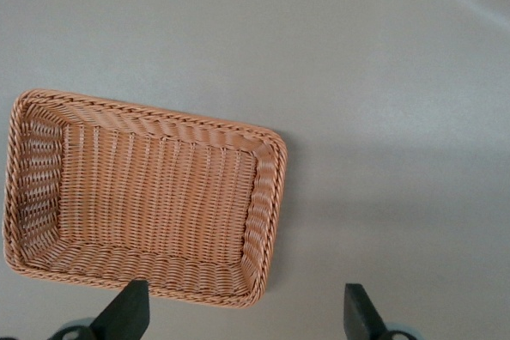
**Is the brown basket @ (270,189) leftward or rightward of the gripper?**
right

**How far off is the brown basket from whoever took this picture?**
44.2 centimetres

